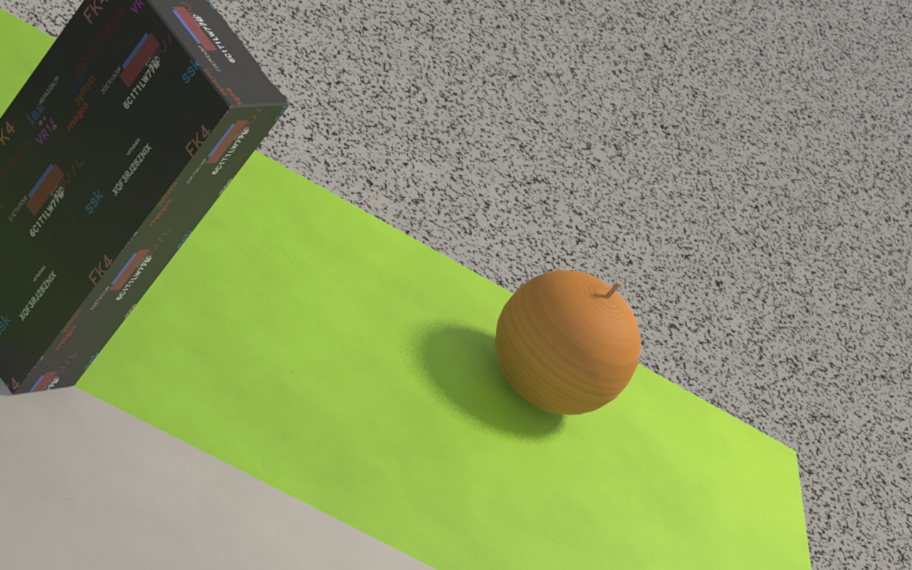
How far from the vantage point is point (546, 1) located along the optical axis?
3.745 m

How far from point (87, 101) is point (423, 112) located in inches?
79.96

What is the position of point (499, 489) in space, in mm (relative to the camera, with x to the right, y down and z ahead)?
(21, 97, 1571)

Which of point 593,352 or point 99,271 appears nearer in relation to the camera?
point 99,271

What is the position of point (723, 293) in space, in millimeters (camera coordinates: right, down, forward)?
(283, 9, 3490)

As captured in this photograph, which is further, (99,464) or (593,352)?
(593,352)

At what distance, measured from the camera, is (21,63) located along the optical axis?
5.213 feet

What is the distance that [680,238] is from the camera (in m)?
3.522

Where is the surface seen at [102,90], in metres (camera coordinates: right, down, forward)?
(-0.145, -0.080, 1.352)

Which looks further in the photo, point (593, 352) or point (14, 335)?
point (593, 352)

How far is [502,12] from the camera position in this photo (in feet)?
11.999

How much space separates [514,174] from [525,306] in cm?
179.2

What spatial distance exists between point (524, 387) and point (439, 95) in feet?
5.995

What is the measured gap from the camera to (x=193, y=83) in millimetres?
1322

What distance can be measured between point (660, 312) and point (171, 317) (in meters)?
1.899

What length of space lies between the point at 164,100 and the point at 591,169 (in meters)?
2.199

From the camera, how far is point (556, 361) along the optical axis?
1604 millimetres

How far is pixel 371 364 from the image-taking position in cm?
158.3

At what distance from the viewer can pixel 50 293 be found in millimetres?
1378

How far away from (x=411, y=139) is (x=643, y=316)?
29.7 centimetres

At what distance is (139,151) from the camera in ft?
4.404
